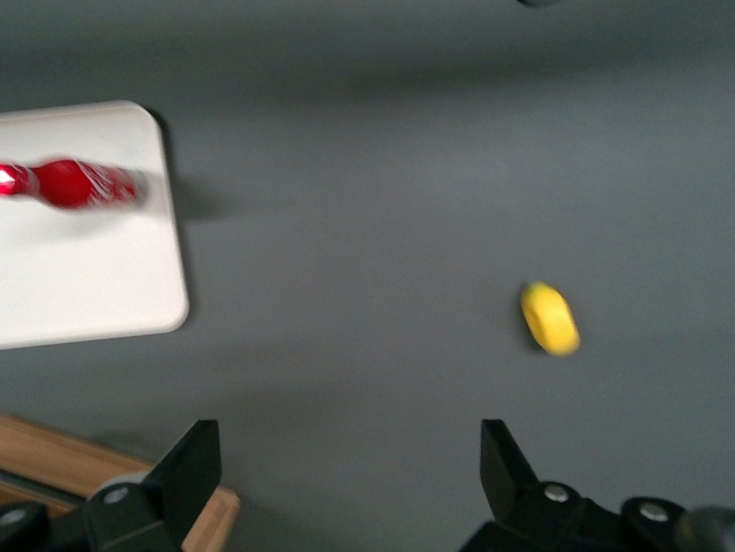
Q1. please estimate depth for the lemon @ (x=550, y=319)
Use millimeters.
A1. 489

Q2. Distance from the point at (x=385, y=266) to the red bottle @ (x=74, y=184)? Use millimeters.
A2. 328

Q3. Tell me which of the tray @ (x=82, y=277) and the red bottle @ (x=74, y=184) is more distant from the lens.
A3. tray

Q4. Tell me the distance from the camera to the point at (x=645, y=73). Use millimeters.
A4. 518

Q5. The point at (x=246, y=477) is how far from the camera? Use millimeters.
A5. 574

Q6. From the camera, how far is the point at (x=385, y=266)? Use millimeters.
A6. 543

